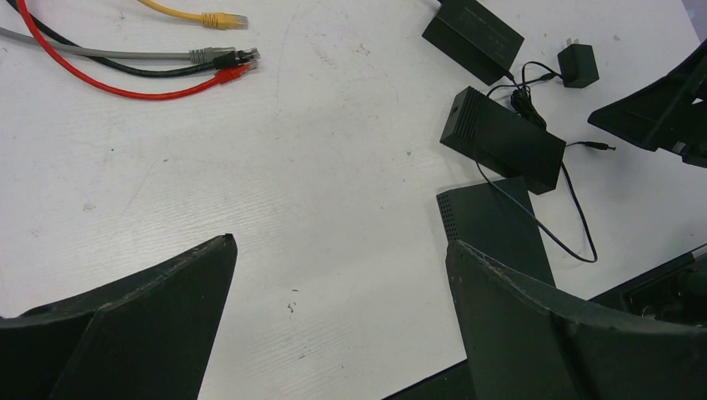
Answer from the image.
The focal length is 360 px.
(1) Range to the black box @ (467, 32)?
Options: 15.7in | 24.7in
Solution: 15.7in
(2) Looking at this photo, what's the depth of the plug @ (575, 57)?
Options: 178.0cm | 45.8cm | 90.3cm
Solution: 45.8cm
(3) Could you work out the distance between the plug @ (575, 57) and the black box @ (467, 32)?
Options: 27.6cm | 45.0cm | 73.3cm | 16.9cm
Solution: 16.9cm
